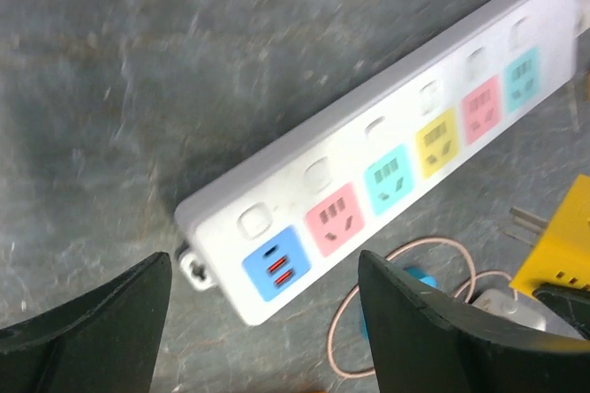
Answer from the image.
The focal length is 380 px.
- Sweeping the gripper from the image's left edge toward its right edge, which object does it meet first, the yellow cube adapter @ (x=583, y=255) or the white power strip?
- The white power strip
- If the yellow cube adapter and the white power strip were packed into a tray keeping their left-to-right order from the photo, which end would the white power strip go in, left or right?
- Left
